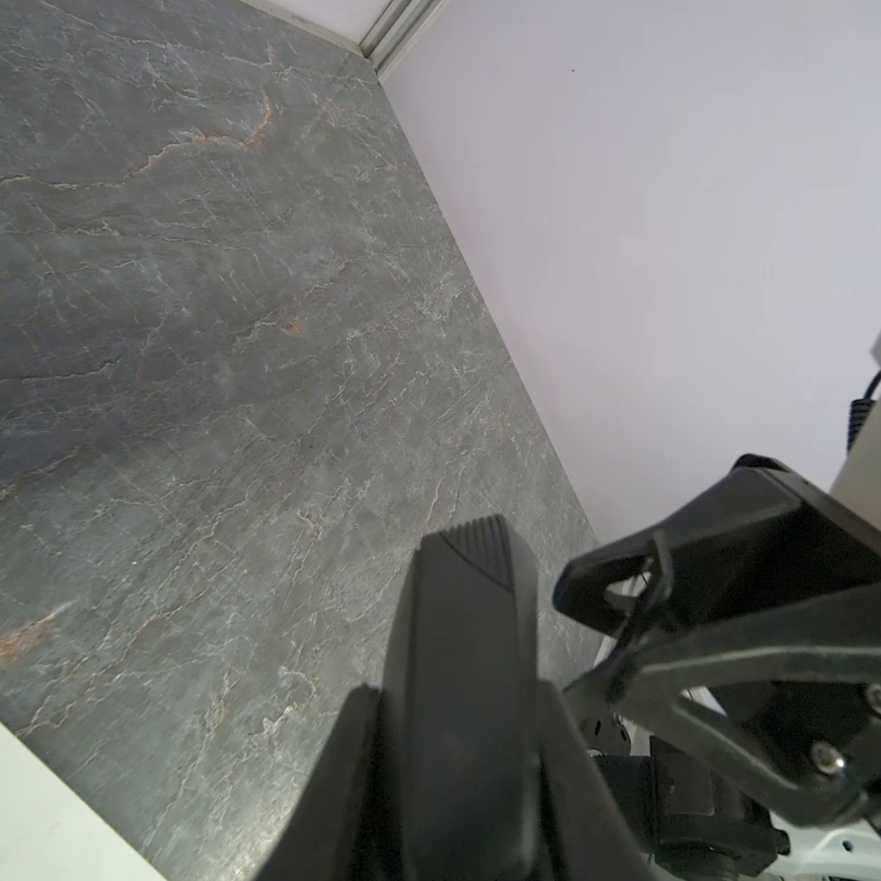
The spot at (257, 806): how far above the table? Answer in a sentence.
The spot at (257, 806) is 0.0cm above the table.
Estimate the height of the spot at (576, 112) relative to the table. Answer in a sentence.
Relative to the table, the height of the spot at (576, 112) is 17.2cm.
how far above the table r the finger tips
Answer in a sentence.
The fingertips are 19.9cm off the table.
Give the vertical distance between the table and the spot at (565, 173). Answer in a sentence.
Relative to the table, the height of the spot at (565, 173) is 13.6cm.
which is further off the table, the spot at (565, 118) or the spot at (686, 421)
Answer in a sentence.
The one that's higher is the spot at (565, 118).
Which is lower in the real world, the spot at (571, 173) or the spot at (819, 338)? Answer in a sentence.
The one that's lower is the spot at (571, 173).
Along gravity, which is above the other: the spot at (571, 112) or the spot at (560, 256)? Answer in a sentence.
Of the spot at (571, 112) and the spot at (560, 256), the spot at (571, 112) is higher.
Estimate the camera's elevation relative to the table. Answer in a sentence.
The lens's height over the table is 27.4cm.
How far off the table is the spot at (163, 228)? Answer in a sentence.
The spot at (163, 228) is 0.0cm above the table.
